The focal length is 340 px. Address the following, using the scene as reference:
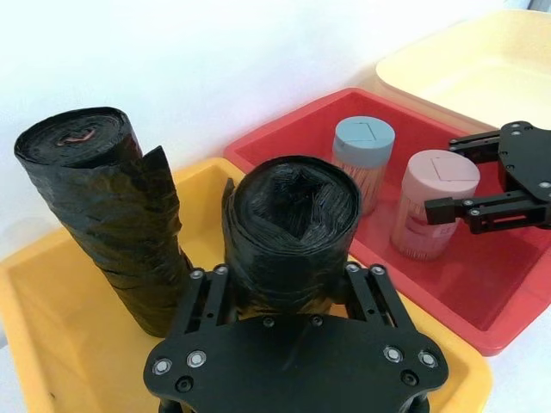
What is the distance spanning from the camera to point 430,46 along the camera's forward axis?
0.446 metres

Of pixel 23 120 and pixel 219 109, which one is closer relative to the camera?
pixel 23 120

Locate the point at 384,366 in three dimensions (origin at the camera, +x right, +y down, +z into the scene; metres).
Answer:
(0.032, 0.046, 0.098)

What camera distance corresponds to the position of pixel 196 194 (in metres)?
0.281

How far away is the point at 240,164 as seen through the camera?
0.286 meters

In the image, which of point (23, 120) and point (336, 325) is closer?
point (336, 325)

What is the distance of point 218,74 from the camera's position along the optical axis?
0.870ft

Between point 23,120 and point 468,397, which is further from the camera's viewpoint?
point 23,120

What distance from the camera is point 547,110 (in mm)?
453

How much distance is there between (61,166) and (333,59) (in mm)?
304

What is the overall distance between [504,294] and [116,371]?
0.288m

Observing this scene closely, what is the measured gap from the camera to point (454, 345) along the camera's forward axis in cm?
16.8

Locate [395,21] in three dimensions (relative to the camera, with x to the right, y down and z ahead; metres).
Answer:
(0.144, -0.220, 0.398)

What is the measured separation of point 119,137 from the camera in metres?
0.142

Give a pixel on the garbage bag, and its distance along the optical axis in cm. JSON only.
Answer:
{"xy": [293, 210], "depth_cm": 12.0}

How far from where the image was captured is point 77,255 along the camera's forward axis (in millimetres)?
231

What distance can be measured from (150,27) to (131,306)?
17.7cm

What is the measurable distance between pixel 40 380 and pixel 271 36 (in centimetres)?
28.3
